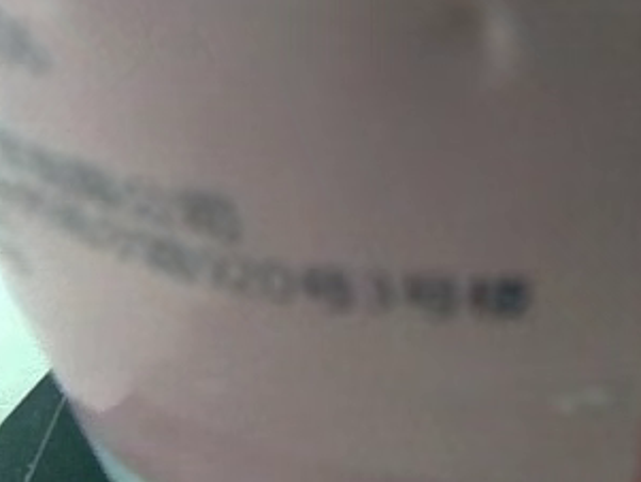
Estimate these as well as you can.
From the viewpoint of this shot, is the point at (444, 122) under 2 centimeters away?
Nope

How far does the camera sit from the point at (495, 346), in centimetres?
4.9

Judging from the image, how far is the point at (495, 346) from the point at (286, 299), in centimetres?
1.3

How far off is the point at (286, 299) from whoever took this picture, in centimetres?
5.0

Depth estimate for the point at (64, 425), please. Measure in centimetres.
6.9

